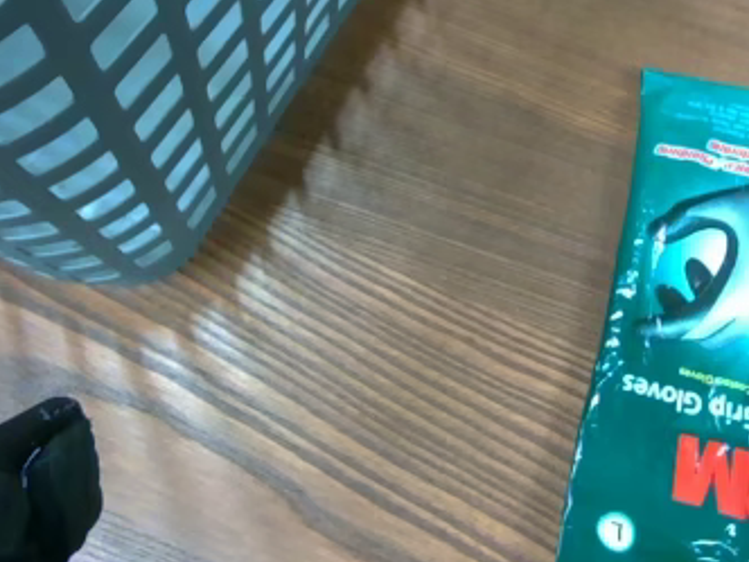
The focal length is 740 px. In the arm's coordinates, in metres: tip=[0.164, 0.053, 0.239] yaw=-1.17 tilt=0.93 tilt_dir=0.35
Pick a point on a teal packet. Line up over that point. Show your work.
Teal packet: pixel (734, 332)
Where the gripper would land: (408, 519)
Error right in the picture ≈ 0.156 m
Error up in the picture ≈ 0.083 m
Picture right, in the arm's axes = (cos(yaw), sin(yaw)) = (cos(-1.17), sin(-1.17)) = (0.390, -0.921)
Picture up, in the arm's axes = (-sin(yaw), cos(yaw)) = (0.921, 0.390)
Move = error right * picture right + error up * picture up = 0.156 * (0.390, -0.921) + 0.083 * (0.921, 0.390) = (0.137, -0.111) m
New position = tip + move = (0.164, 0.053) + (0.137, -0.111) = (0.301, -0.058) m
Length of the move = sqrt(0.137^2 + (-0.111)^2) = 0.176 m
Already lined up (within 0.02 m)? 0.176 >= 0.02, so no
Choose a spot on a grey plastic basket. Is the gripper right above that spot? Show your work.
Grey plastic basket: pixel (28, 48)
Where the gripper would land: (408, 519)
Error right in the picture ≈ -0.096 m
Error up in the picture ≈ 0.092 m
Picture right, in the arm's axes = (cos(yaw), sin(yaw)) = (cos(-1.17), sin(-1.17)) = (0.390, -0.921)
Picture up, in the arm's axes = (-sin(yaw), cos(yaw)) = (0.921, 0.390)
Move = error right * picture right + error up * picture up = -0.096 * (0.390, -0.921) + 0.092 * (0.921, 0.390) = (0.047, 0.124) m
New position = tip + move = (0.164, 0.053) + (0.047, 0.124) = (0.211, 0.177) m
Length of the move = sqrt(0.047^2 + 0.124^2) = 0.133 m
Lined up (within 0.02 m)? 0.133 >= 0.02, so no
